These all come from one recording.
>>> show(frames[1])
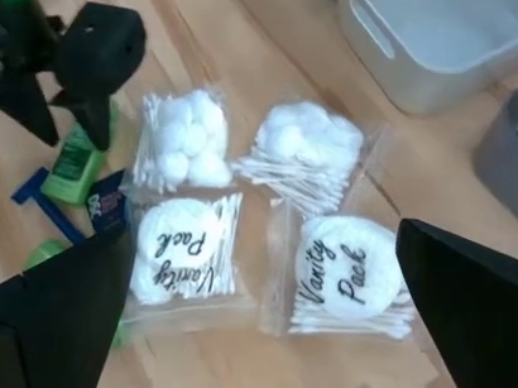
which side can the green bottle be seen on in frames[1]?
Left

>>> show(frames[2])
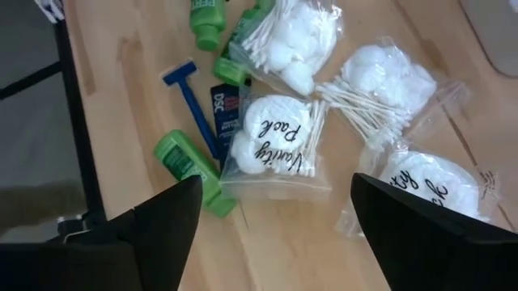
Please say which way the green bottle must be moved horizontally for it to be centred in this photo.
Right

